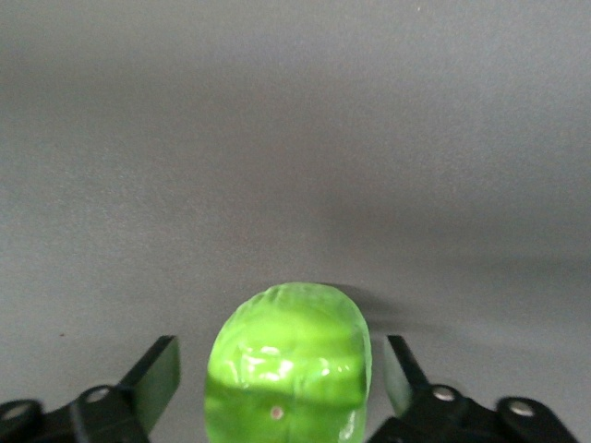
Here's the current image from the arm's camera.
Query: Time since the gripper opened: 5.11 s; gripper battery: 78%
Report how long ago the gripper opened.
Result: The gripper opened 5.11 s ago.
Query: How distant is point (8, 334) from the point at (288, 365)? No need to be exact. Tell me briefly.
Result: ~17 cm
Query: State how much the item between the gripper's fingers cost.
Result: I can't tell what it cost from the photo.
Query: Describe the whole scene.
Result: A glossy, bright green, rounded object with a lumpy surface sits on a plain grey surface at the bottom of the view. The two black fingers of a gripper are on either side of it, and the rest of the surface is mostly empty.
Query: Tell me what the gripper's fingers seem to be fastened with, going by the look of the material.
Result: They seem to be fastened with shiny metal screws or bolts.
